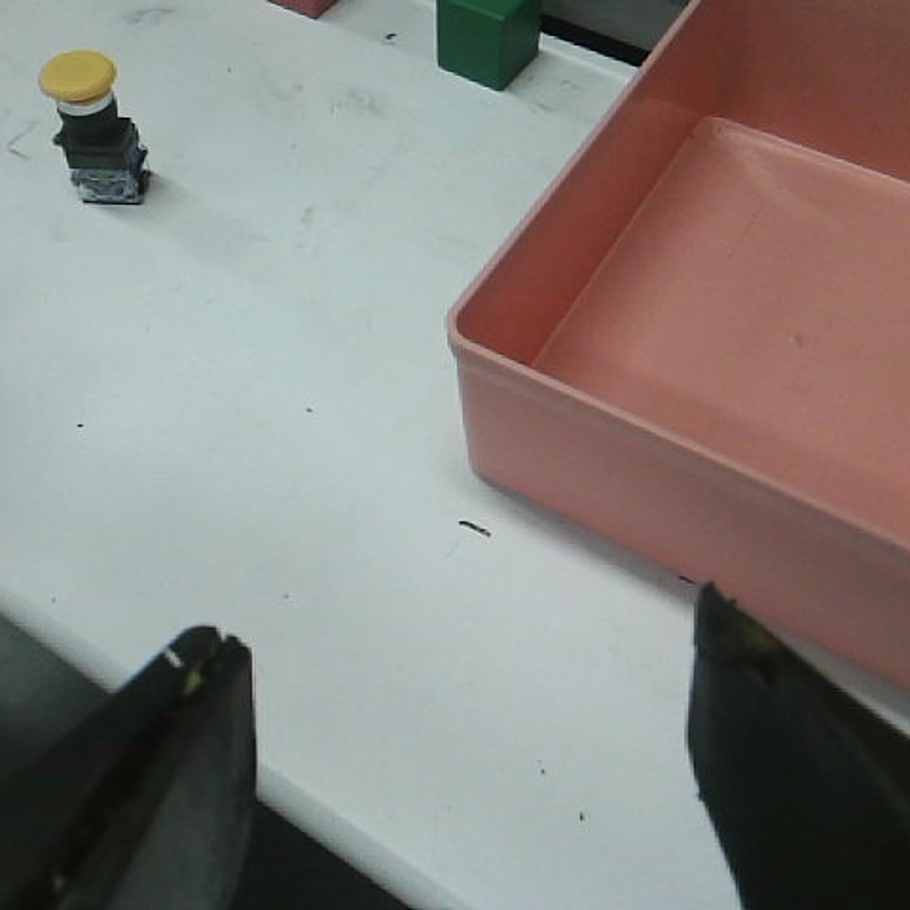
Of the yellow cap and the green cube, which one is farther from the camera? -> the green cube
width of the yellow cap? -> 37mm
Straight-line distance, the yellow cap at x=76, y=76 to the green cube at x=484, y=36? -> 235mm
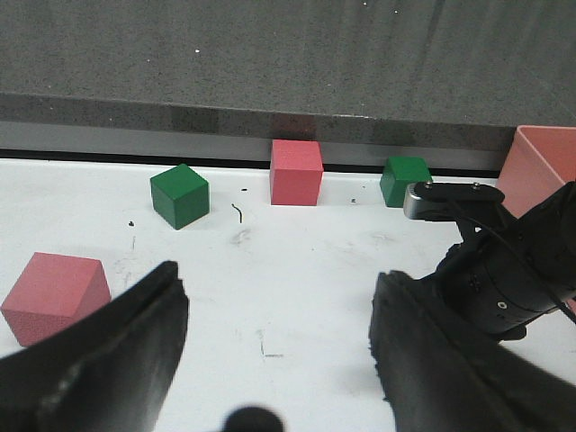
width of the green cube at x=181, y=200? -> 72mm
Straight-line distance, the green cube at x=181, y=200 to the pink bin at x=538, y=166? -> 421mm
